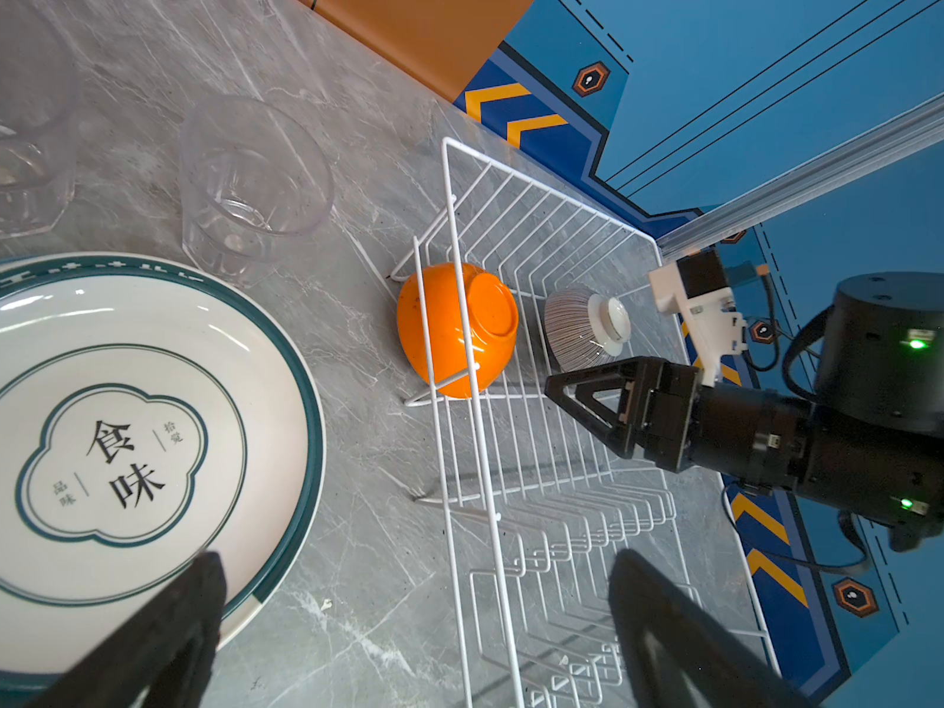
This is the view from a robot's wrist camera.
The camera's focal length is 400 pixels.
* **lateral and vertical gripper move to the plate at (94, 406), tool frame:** left 16 cm, down 3 cm
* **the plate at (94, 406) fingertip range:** 20 cm
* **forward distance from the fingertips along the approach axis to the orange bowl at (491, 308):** 23 cm
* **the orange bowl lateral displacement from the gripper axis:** right 6 cm
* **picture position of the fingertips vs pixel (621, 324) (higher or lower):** lower
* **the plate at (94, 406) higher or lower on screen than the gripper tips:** higher
